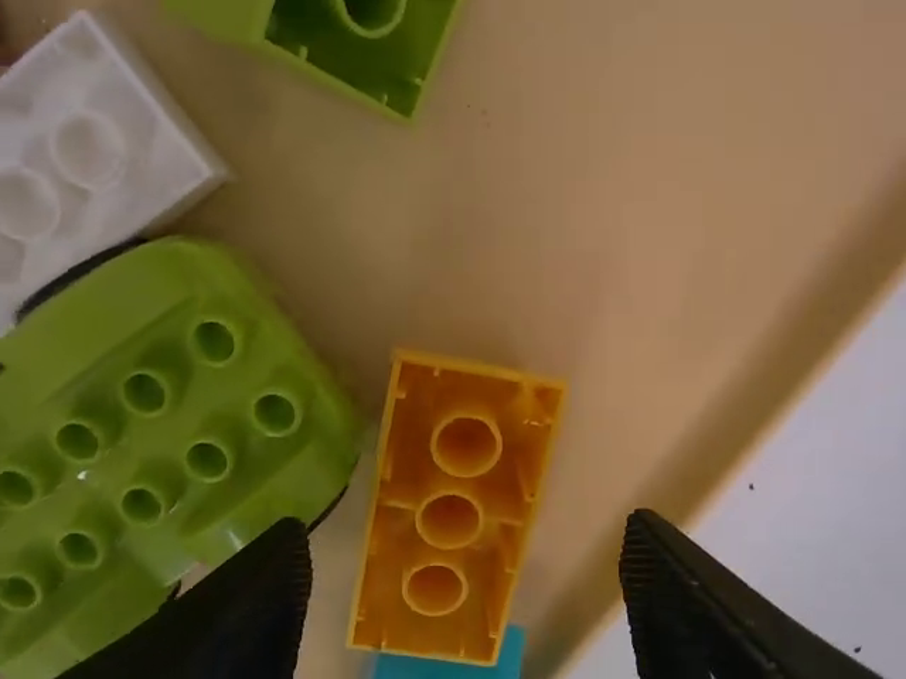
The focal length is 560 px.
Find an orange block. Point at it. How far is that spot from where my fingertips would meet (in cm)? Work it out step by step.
Where the fingertips would meet: pixel (468, 545), depth ≈ 9.5 cm
Orange block: pixel (449, 517), depth ≈ 11.1 cm
Ahead = object depth - fingertip depth = 11.1 - 9.5 = 1.6 cm
Right of the fingertips ≈ -0.4 cm
Down from the fingertips ≈ 0.0 cm
Distance = sqrt(ahead^2 + right^2 + down^2) = sqrt(1.6^2 + (-0.4)^2 + 0.0^2) = 1.6 cm
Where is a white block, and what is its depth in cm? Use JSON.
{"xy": [92, 156], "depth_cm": 9.4}
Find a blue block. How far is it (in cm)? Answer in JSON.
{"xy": [511, 657], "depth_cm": 12.5}
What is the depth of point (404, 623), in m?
0.114
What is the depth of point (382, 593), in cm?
11.4
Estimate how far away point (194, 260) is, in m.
0.095
